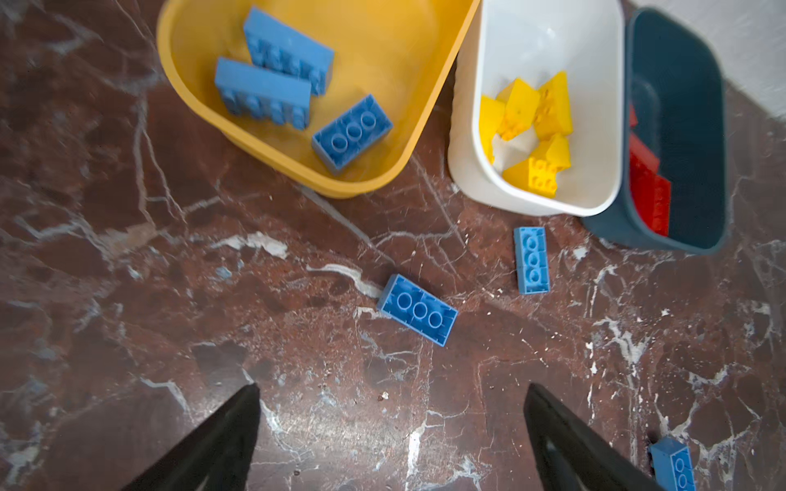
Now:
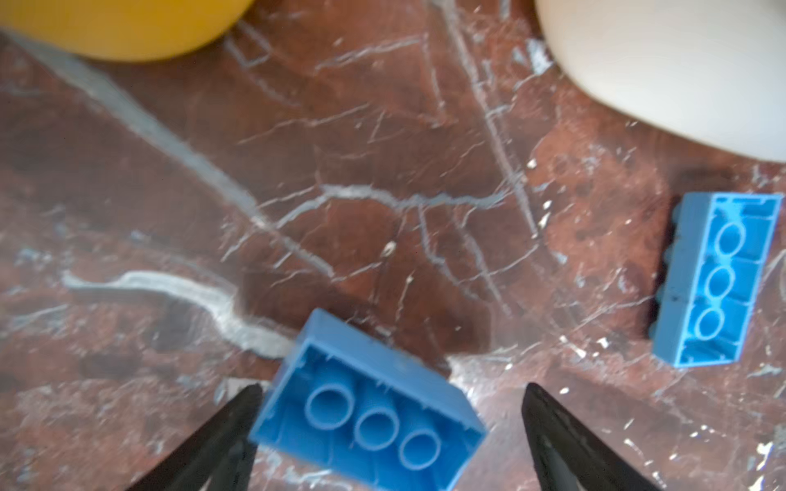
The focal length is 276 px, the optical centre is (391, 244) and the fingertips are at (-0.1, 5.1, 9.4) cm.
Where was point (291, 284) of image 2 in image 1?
[380, 267]
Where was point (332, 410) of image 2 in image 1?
[405, 303]
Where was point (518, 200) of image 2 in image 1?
[456, 234]
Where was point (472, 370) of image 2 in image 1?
[449, 303]
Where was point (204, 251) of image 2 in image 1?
[351, 256]
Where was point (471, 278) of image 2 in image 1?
[444, 264]
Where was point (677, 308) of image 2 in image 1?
[521, 271]
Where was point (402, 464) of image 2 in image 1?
[429, 325]
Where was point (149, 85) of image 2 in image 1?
[339, 203]
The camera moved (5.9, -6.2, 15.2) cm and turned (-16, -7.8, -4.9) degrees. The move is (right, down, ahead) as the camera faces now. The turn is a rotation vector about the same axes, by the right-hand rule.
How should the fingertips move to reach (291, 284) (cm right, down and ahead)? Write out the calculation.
Match in image 1: (380, 267)
Lens distortion: small
Without the rotation = (380, 267) rotated by (16, 7.8, 4.9) degrees = (419, 190)
Shift in x = 419 - 291 = 128 px
Pixels from centre = 419 - 391 = 28 px
Depth = (focal length × move right - pixels from centre × move ahead) / shift = (276 × 5.9 - 28 × 15.2) / 128 = (1628.4 - 425.6) / 128 = 1202.8 / 128 = 9.4 cm
Right of the camera = (x - centre x) × depth / focal length = (291 - 391) × 9.4 / 276 = -3.4 cm
Down from the camera = (y - centre y) × depth / focal length = (284 - 244) × 9.4 / 276 = 1.4 cm
From the fingertips = (right, down, depth) - fingertips = (-3.4, 1.4, 9.4) - (-0.1, 5.1, 9.4) = (-3.3, -3.7, 0.0) cm
Between the fingers? no
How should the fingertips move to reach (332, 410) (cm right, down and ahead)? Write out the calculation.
Match in image 1: (405, 303)
Lens distortion: small
Without the rotation = (405, 303) rotated by (16, 7.8, 4.9) degrees = (441, 228)
Shift in y = 228 - 410 = -182 px
Pixels from centre = 228 - 244 = -16 px
Depth = (focal length × move down - pixels from centre × move ahead) / shift = (276 × (-6.2) - (-16) × 15.2) / (-182) = (-1711.2 - (-243.2)) / (-182) = -1468 / (-182) = 8.1 cm
Right of the camera ≈ -1.7 cm
Down from the camera ≈ 4.5 cm
From the fingertips = (right, down, depth) - fingertips = (-1.7, 4.5, 8.1) - (-0.1, 5.1, 9.4) = (-1.6, -0.6, -1.3) cm
Between the fingers? maybe
